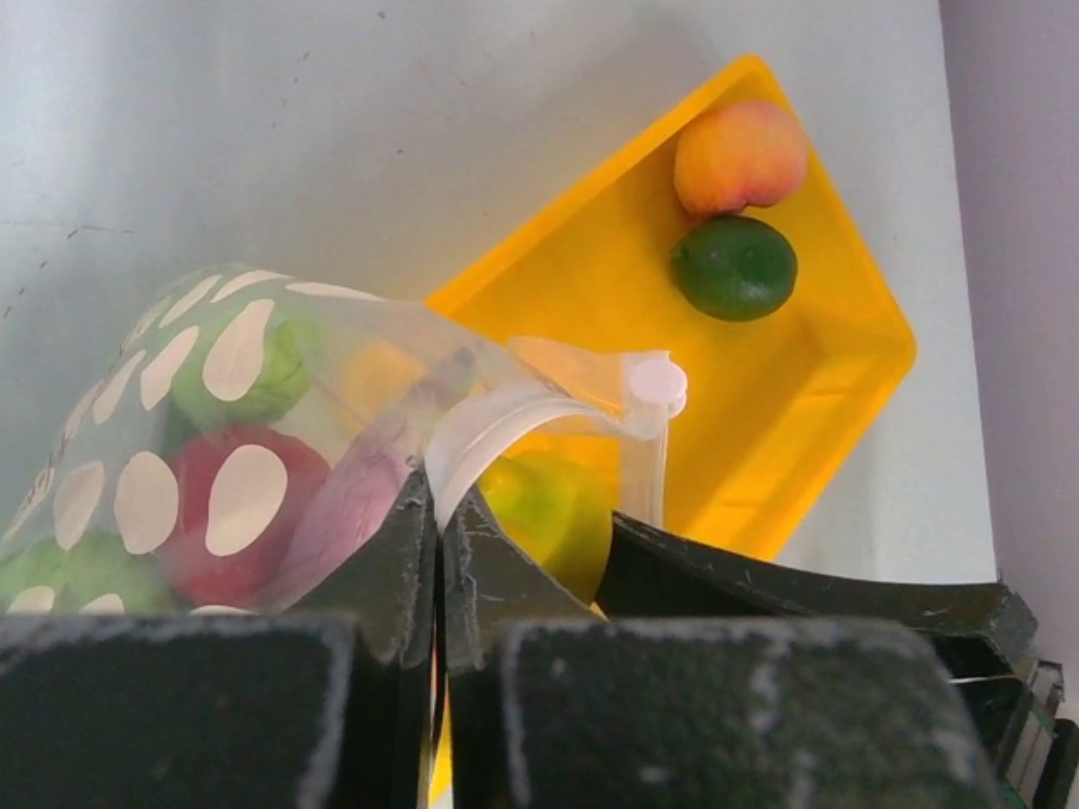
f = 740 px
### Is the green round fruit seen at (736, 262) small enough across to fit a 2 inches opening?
No.

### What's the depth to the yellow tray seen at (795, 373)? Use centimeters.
Approx. 54.5 centimeters.

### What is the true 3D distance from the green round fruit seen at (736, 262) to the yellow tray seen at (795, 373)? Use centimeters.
Approx. 13.3 centimeters.

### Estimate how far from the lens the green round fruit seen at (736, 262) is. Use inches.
Approx. 18.1 inches.

